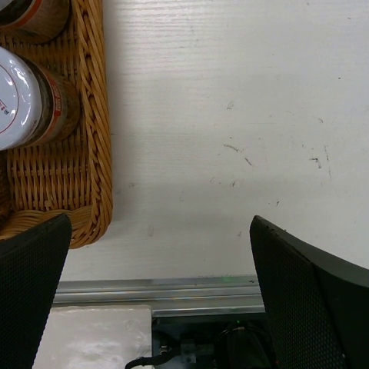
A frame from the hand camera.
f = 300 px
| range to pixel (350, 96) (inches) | 11.2 |
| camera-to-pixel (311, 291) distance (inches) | 3.3 |
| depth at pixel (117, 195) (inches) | 11.5 |
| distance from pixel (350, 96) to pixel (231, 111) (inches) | 4.4 |
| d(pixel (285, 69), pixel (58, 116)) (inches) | 7.8 |
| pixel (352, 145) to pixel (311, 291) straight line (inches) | 10.2 |
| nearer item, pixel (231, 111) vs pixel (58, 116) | pixel (58, 116) |
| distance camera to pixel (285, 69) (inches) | 10.8 |
